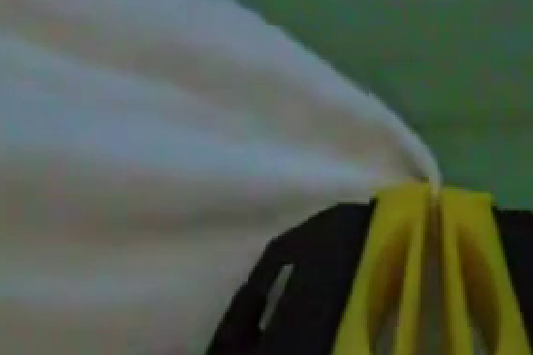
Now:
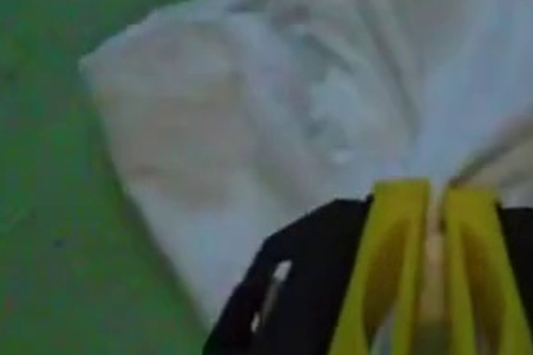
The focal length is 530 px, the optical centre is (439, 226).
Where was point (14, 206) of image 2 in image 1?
out of view
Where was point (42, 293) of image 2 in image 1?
out of view
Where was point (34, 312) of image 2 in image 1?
out of view
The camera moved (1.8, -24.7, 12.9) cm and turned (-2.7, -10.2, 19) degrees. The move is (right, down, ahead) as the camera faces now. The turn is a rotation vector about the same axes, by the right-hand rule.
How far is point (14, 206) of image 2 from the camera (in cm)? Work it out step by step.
In image 1: out of view, so can't triangulate
Estimated depth ≈ 29.8 cm
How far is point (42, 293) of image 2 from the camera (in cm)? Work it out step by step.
In image 1: out of view, so can't triangulate
Estimated depth ≈ 27.8 cm
